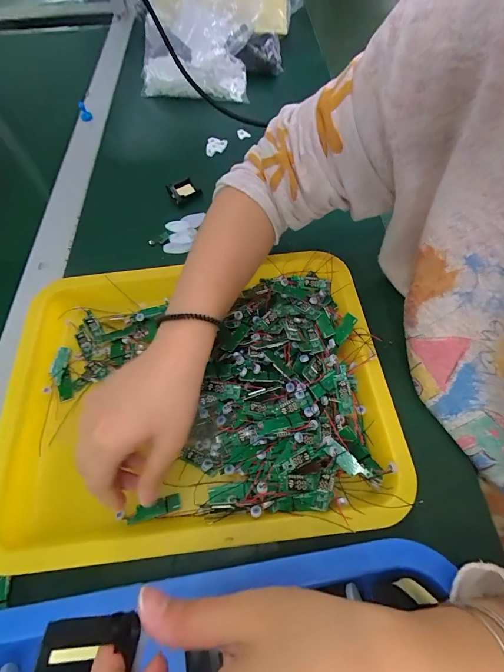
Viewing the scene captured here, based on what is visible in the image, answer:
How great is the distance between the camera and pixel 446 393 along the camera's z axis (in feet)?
0.910

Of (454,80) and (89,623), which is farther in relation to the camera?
(454,80)

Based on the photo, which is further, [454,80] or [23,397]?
[23,397]

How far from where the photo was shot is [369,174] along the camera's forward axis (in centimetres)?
25.7

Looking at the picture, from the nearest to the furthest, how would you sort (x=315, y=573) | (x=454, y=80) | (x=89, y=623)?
(x=89, y=623) → (x=454, y=80) → (x=315, y=573)

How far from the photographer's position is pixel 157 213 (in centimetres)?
60.5

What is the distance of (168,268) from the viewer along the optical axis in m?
0.358

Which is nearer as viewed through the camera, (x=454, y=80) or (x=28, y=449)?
(x=454, y=80)

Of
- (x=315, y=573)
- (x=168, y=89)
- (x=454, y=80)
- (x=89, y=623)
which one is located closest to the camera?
(x=89, y=623)

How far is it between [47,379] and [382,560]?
321 mm

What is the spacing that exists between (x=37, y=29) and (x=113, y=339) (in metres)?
1.027

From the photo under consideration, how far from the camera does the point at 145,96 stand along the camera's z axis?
617 millimetres

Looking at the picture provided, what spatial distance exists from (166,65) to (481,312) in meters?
0.636

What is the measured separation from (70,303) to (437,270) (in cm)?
34.9

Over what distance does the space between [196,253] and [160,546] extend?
21.9cm

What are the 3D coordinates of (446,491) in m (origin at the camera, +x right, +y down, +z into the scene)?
(0.157, 0.125, 0.268)

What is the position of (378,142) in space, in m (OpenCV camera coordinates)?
(0.087, -0.133, 0.228)

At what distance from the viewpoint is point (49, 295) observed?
1.141 feet

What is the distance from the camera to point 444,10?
17.7 cm

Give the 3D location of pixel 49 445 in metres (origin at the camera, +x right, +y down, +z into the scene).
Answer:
(-0.182, 0.098, 0.298)

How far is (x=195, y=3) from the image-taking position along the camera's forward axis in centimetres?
53.6

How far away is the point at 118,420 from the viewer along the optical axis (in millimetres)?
207

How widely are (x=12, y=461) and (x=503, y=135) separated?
16.31 inches
